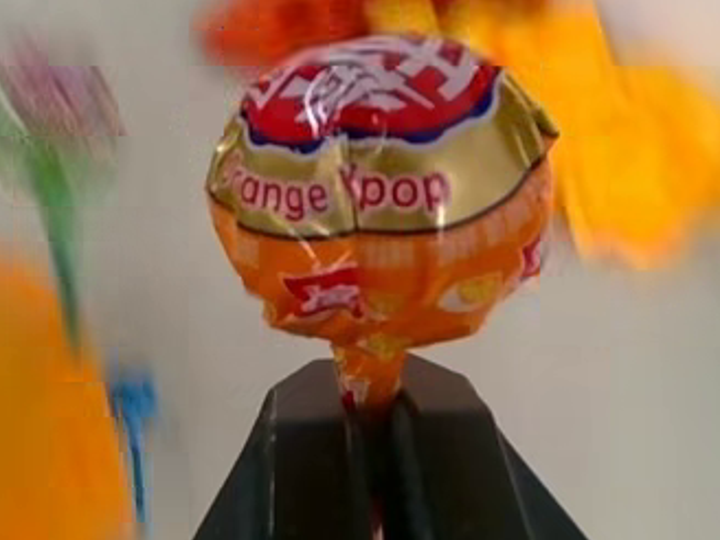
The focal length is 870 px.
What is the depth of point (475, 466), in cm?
7.3
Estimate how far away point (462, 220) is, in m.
0.074
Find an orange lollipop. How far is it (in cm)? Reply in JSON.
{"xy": [380, 192], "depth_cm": 7.4}
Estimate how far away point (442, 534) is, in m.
0.066
